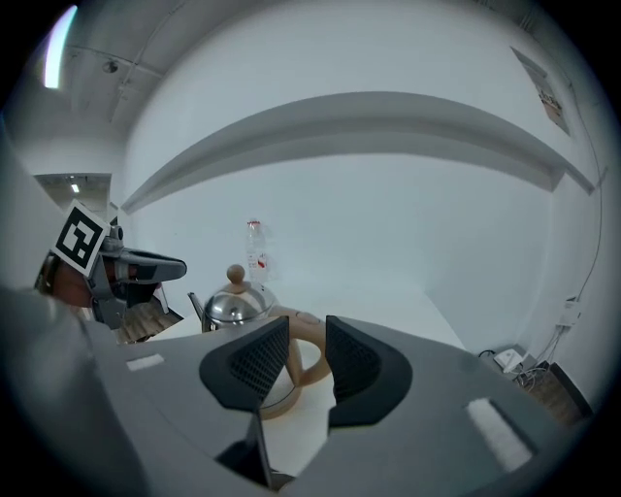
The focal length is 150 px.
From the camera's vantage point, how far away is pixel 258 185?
2.121ft

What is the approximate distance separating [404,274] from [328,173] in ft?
1.687

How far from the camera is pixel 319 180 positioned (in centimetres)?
56.4

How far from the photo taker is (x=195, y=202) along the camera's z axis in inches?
31.50

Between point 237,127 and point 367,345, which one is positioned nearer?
point 367,345

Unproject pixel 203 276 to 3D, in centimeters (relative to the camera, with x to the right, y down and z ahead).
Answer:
(-77.8, 21.5, 90.6)

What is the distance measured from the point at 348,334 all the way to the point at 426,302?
1.944ft

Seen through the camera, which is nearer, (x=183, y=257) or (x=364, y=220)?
(x=364, y=220)

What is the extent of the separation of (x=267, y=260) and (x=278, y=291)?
0.563 ft

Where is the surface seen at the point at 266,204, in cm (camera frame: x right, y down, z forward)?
(-21.0, -19.6, 65.3)

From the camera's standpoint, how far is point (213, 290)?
2.947ft

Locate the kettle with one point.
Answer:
(233, 304)

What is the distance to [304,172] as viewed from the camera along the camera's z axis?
1.888 feet

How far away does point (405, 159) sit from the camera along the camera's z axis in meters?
0.455

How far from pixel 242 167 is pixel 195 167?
443 millimetres

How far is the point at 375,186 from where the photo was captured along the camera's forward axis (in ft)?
1.675

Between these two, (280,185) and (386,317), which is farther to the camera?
(280,185)

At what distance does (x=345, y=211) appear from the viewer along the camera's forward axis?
56.0 cm
